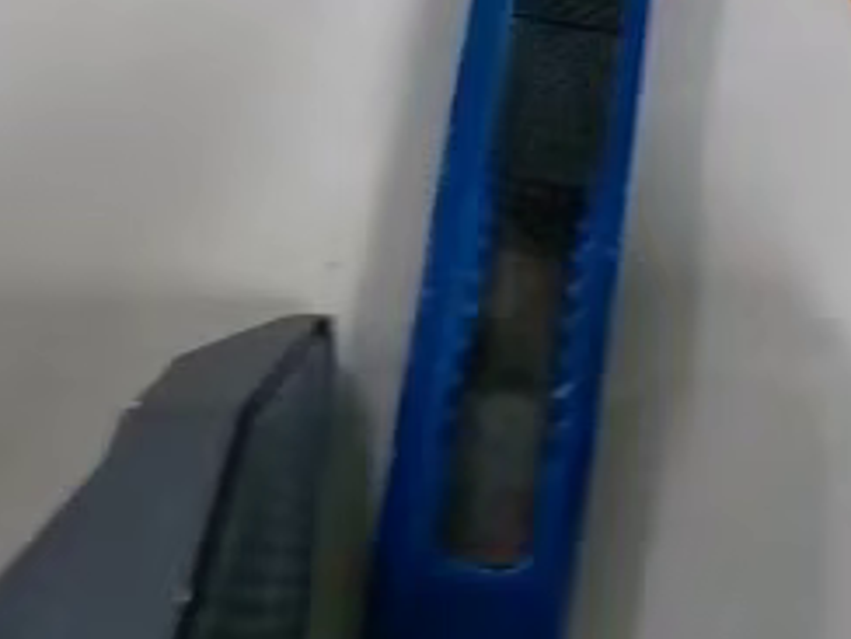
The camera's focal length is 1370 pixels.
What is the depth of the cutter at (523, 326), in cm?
10.4
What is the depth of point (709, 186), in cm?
11.3
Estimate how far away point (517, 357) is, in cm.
10.0
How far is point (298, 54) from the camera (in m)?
0.11
